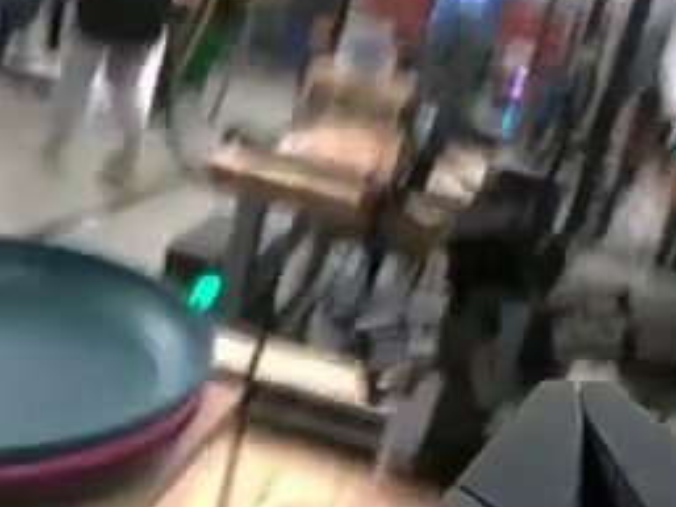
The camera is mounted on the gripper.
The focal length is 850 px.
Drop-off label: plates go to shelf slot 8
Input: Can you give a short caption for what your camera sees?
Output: Stacked plates in a blurry, busy workspace
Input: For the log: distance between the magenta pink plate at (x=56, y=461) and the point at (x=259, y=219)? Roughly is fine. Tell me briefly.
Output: Just about 1.71 metres.
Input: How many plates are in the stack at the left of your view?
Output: Two
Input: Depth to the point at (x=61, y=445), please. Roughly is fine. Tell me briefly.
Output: Somewhere near 0.34 metres.
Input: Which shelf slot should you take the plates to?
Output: The plates should go to shelf slot 8.
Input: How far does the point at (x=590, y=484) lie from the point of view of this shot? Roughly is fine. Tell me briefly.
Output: 0.08 metres from the camera.
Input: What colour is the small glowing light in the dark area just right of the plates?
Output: Bright green
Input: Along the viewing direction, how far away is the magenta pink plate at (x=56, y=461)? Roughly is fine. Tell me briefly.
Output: 0.34 metres or so.
